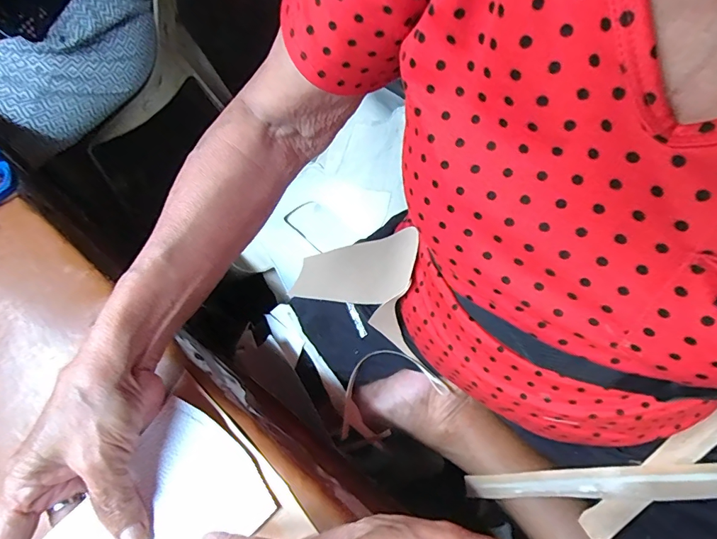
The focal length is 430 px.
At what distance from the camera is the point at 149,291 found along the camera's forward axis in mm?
262

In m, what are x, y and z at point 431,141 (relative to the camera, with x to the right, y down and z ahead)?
(0.039, -0.068, 0.228)

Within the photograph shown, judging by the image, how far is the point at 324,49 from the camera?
0.240 meters

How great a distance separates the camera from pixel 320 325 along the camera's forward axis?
18.10 inches

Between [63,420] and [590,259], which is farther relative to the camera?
[63,420]

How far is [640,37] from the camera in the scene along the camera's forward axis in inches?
5.99

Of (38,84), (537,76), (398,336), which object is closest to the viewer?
(537,76)

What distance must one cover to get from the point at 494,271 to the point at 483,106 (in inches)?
3.42

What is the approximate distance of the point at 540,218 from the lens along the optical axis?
0.210m

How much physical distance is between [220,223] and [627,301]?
0.241m

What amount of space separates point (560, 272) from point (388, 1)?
0.157 metres

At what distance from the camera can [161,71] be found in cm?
71.9

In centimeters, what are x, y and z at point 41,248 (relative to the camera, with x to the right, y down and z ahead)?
(-26.8, -1.8, 36.5)

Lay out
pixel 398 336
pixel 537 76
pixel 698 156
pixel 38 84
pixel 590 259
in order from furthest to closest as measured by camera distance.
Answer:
pixel 38 84
pixel 398 336
pixel 590 259
pixel 537 76
pixel 698 156

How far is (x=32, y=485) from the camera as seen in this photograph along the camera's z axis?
0.226m

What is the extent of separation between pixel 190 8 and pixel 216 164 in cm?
120.4

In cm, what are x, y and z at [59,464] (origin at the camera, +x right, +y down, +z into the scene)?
(-16.1, 10.4, 23.1)

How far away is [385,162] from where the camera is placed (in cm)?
70.0

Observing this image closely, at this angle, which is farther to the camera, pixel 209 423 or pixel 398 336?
pixel 398 336

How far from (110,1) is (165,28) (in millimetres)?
113

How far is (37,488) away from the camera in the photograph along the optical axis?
0.227m

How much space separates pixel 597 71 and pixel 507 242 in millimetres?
86

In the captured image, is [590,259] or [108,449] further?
[108,449]
